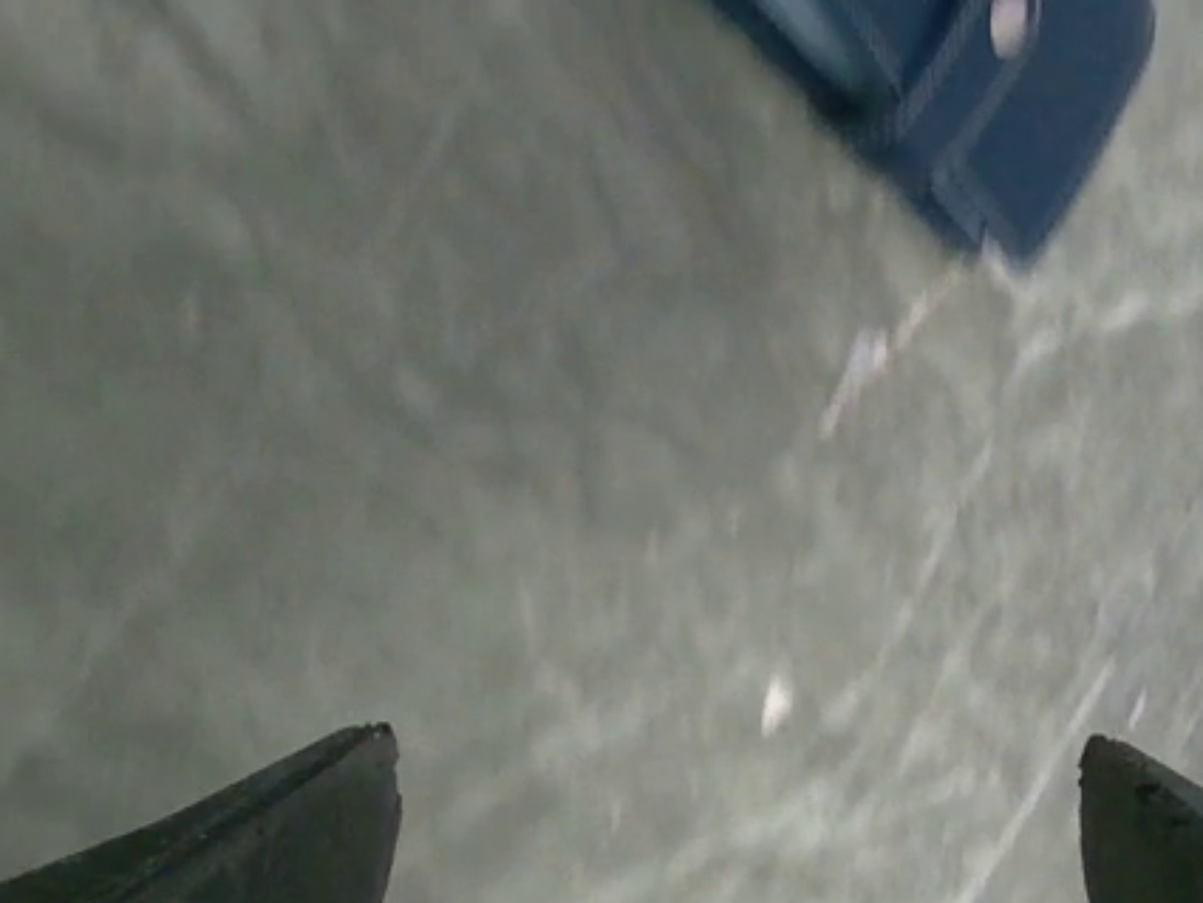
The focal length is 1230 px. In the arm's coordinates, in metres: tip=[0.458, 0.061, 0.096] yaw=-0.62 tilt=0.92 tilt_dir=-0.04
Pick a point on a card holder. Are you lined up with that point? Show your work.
Card holder: pixel (958, 38)
Where the gripper would land if it went straight down: (374, 572)
Error right in the picture ≈ 0.106 m
Error up in the picture ≈ 0.081 m
Picture right, in the arm's axes = (cos(yaw), sin(yaw)) = (cos(-0.62), sin(-0.62)) = (0.814, -0.581)
Picture up, in the arm's axes = (-sin(yaw), cos(yaw)) = (0.581, 0.814)
Move = error right * picture right + error up * picture up = 0.106 * (0.814, -0.581) + 0.081 * (0.581, 0.814) = (0.133, 0.004) m
Target = tip + move = (0.458, 0.061) + (0.133, 0.004) = (0.591, 0.065) m
Length of the move = sqrt(0.133^2 + 0.004^2) = 0.133 m
Lined up (within 0.02 m)? 0.133 >= 0.02, so no
